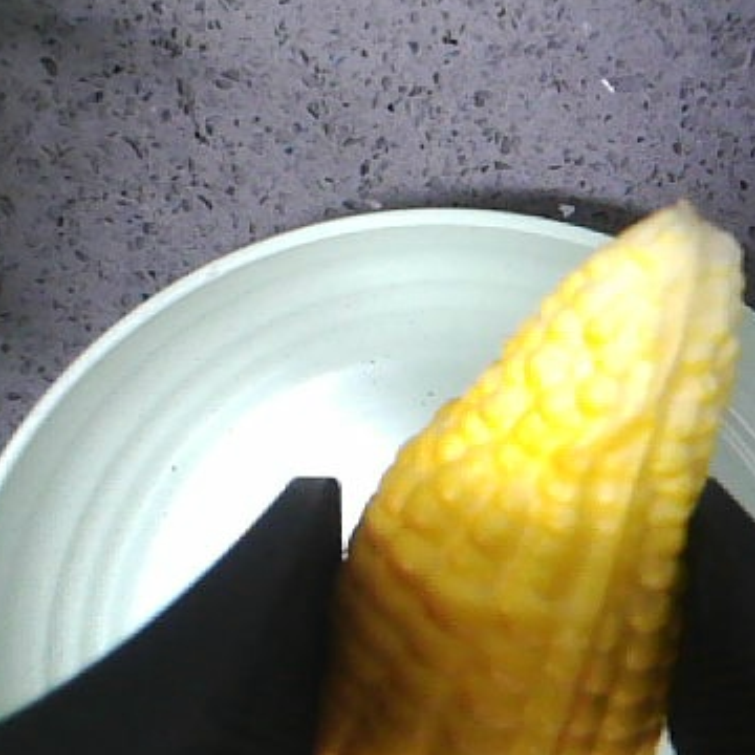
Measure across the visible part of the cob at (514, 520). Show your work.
Real size ≈ 3.1 cm
Edge pixels: (376, 493), (680, 554)
Size in the image = sqrt((680 - 376)^2 + (554 - 493)^2) = 310 px
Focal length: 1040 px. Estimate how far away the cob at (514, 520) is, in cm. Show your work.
Depth = focal length * real size / size in the image = 1040 * 3.1 / 310 = 10.4 cm
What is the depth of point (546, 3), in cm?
22.8
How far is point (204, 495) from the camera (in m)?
0.221
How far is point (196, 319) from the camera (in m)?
0.206
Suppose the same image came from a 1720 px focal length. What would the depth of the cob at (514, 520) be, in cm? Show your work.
Depth = focal length * real size / size in the image = 1720 * 3.1 / 310 = 17.2 cm
